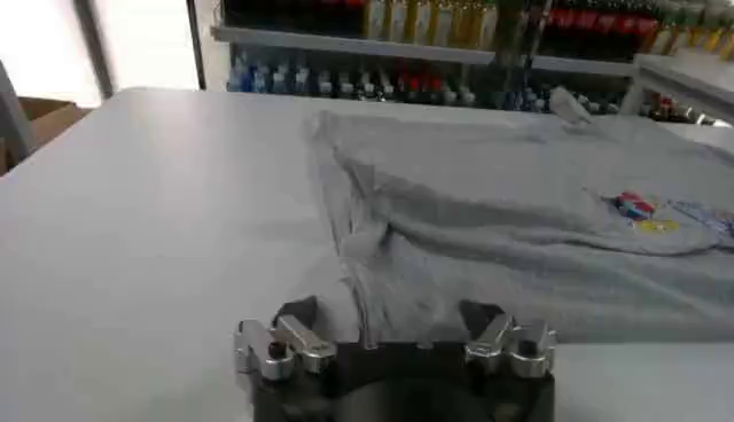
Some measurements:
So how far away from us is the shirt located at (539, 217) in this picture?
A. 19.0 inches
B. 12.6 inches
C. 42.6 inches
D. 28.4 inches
B. 12.6 inches

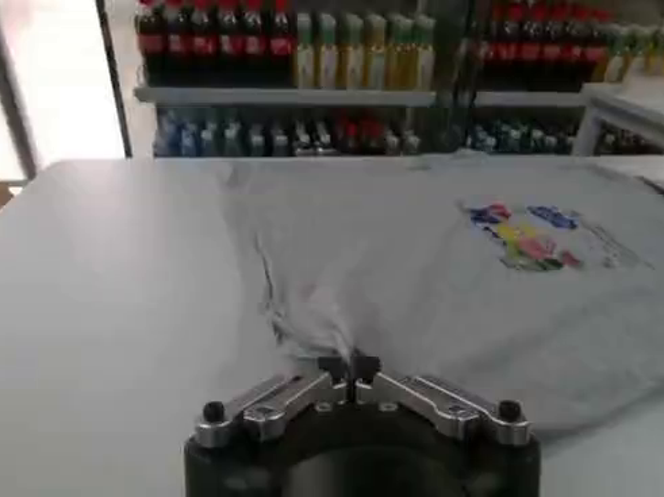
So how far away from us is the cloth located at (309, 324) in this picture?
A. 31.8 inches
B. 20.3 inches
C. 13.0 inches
C. 13.0 inches

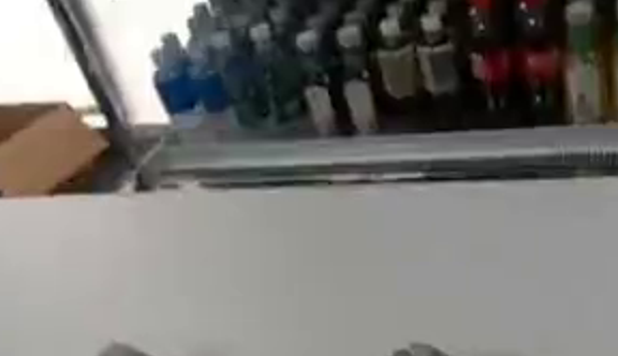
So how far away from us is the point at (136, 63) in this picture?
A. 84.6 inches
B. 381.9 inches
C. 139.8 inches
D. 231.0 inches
A. 84.6 inches

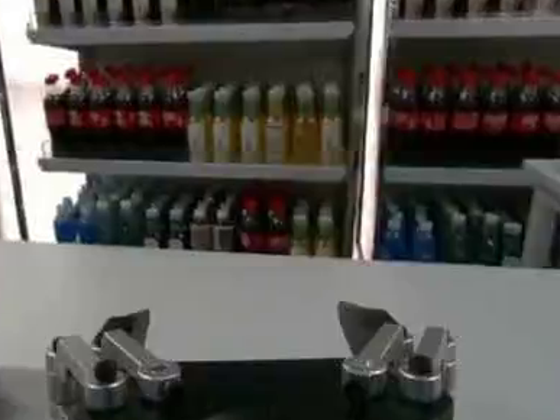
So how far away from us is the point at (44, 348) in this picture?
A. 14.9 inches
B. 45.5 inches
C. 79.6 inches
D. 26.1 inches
A. 14.9 inches

